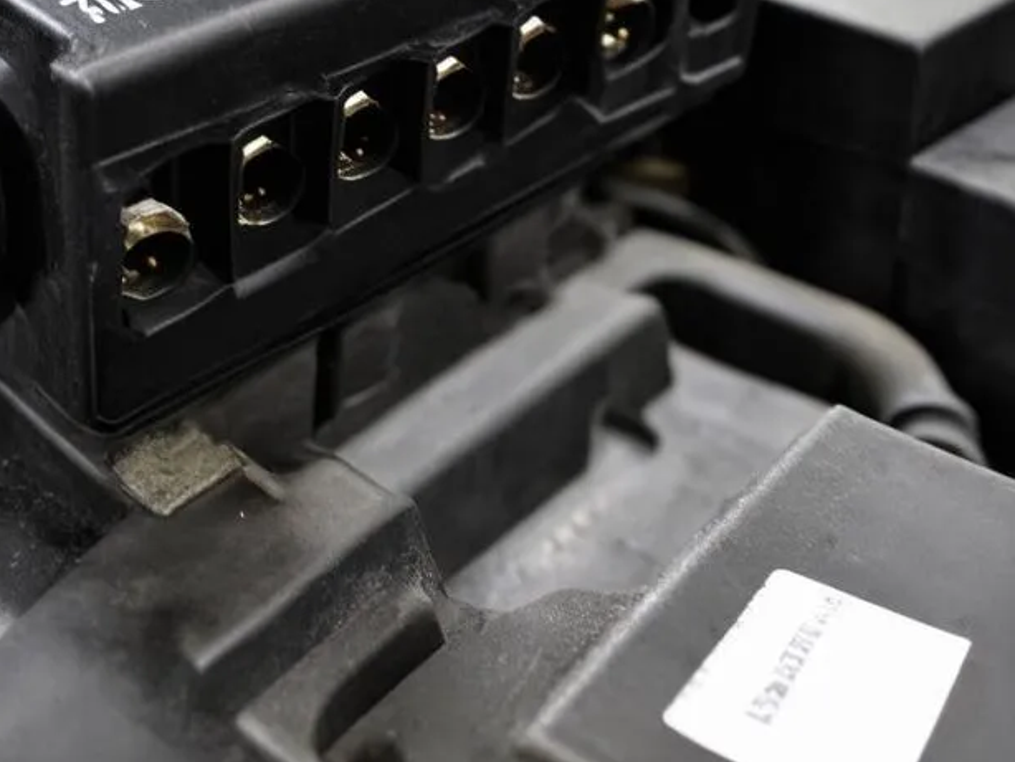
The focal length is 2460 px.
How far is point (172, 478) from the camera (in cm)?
46.6
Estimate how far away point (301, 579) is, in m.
0.45
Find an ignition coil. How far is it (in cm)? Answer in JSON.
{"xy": [252, 66], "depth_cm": 45.0}
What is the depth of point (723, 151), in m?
0.60
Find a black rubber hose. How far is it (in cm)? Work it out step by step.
Location: (794, 338)
Endpoints: (614, 250), (976, 425)
Size in the image = sqrt((976 - 614)^2 + (425 - 250)^2) = 402 px
True size: about 9.4 cm
Depth = focal length * true size / size in the image = 2460 * 9.4 / 402 = 57.5 cm
